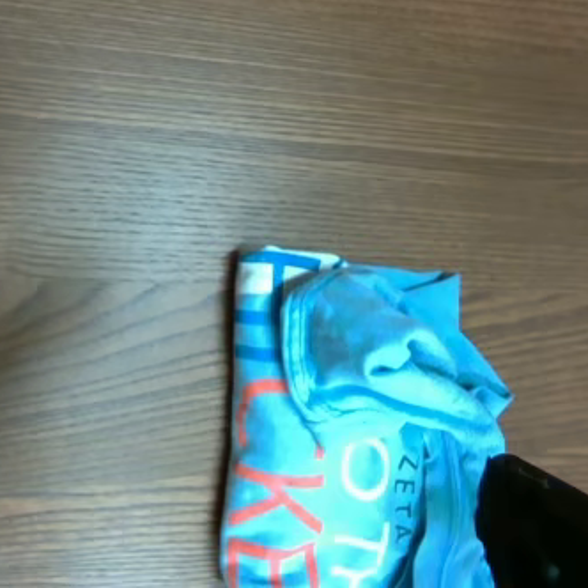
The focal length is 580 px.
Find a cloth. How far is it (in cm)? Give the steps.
Pixel: (374, 395)
Edges: (232, 416), (501, 432)
Size in the image = sqrt((501 - 232)^2 + (432 - 416)^2) = 269 px
Physical size: about 15.7 cm
Depth = focal length * physical size / size in the image = 580 * 15.7 / 269 = 33.9 cm
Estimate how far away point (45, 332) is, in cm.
32.4
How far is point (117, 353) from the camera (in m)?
0.337
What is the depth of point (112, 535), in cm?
34.2
